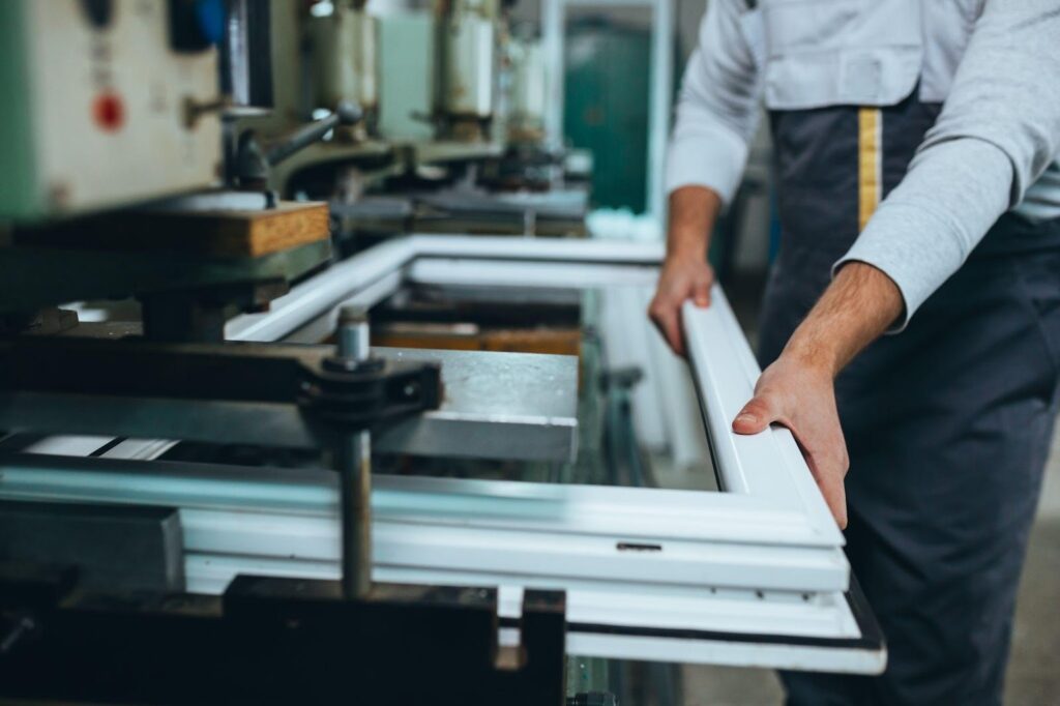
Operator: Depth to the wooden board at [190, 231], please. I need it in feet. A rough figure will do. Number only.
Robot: 4
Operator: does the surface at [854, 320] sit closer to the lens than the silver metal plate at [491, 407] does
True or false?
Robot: False
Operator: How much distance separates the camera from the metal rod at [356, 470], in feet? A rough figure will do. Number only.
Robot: 4
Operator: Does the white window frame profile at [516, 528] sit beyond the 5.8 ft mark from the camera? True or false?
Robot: False
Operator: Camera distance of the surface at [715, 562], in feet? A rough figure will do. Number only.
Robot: 4
